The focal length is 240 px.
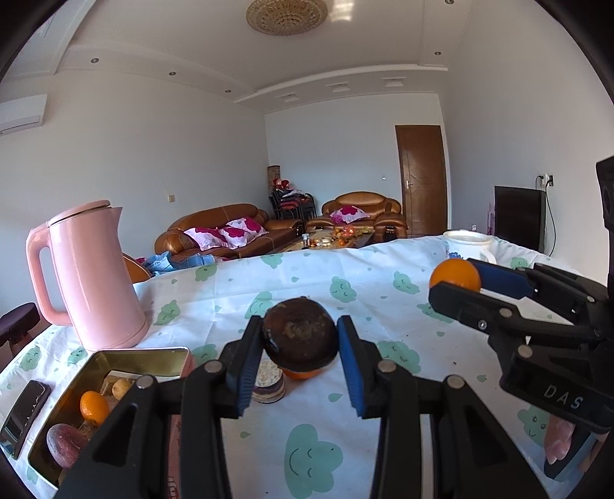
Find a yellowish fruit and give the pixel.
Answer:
(121, 388)

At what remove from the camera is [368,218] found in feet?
11.32

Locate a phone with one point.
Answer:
(25, 417)

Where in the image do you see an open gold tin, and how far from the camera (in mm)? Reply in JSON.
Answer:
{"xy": [115, 365], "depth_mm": 209}

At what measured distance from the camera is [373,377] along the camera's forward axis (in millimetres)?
74

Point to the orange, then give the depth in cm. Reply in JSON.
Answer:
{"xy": [455, 273], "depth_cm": 11.5}

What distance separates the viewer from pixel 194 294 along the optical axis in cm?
39.6

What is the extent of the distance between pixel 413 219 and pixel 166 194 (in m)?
4.01

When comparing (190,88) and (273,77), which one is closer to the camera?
(190,88)

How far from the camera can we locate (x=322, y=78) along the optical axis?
2867mm

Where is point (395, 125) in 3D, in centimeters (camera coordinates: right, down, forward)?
(172.5, -250.6, 350.3)

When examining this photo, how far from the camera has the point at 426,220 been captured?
12.603 ft

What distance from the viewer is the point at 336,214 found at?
3.53 meters

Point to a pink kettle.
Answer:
(88, 276)

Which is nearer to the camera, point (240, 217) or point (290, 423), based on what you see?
point (290, 423)

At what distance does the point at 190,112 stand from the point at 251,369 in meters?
3.70

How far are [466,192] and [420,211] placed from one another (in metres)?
1.06

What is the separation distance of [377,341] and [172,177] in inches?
121.76

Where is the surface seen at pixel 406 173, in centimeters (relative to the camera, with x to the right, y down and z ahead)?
(191.7, -161.5, 373.9)

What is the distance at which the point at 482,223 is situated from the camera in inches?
95.00

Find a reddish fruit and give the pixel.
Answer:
(65, 443)

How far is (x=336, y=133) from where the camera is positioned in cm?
392.9

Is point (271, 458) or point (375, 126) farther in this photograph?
point (375, 126)
